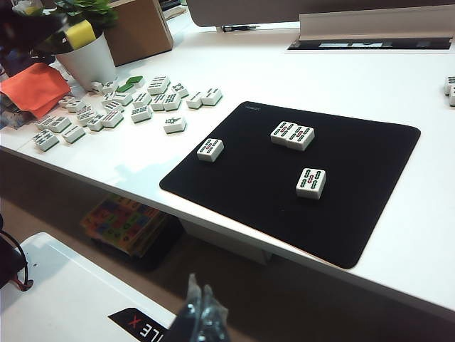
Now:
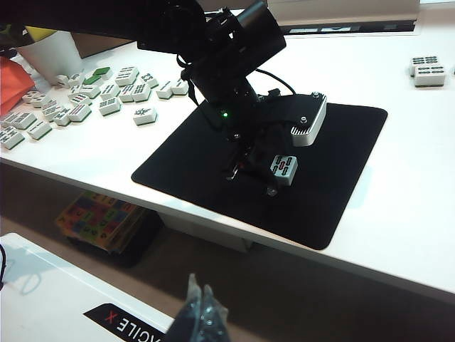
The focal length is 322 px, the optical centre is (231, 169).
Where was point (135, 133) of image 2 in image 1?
[164, 141]
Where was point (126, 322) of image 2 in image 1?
[149, 328]
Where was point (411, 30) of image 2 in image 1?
[447, 48]
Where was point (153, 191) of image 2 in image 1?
[179, 198]
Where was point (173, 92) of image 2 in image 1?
[203, 103]
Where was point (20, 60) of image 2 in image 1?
[58, 66]
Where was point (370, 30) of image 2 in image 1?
[404, 47]
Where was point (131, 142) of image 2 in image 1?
[160, 149]
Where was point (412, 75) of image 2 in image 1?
[447, 94]
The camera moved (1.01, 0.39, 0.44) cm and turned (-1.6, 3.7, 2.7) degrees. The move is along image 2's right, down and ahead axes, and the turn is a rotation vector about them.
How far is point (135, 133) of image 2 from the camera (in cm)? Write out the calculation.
In image 1: (164, 141)
Lens distortion: small
With the camera's turn undone = (164, 141) rotated by (1.6, -3.7, -2.7) degrees = (140, 135)
Parallax in x = 140 - 135 = 5 px, too small to triangulate
Depth ≈ 68.3 cm
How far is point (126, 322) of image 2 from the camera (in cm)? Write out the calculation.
In image 1: (149, 328)
Lens distortion: small
With the camera's turn undone = (149, 328) rotated by (1.6, -3.7, -2.7) degrees = (135, 324)
Parallax in x = 135 - 126 = 9 px, too small to triangulate
Depth ≈ 39.7 cm
